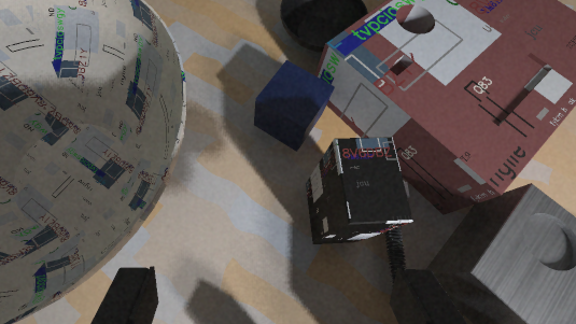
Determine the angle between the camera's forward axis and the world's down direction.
About 21 degrees.
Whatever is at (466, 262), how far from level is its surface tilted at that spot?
About 90 degrees.
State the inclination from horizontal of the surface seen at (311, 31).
About 0 degrees.
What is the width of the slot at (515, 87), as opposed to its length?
About 18mm.
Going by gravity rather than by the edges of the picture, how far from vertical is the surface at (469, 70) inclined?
About 90 degrees.
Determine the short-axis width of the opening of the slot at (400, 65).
About 9mm.
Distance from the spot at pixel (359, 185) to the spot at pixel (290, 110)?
About 86mm.
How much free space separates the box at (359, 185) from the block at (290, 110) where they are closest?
About 28mm.
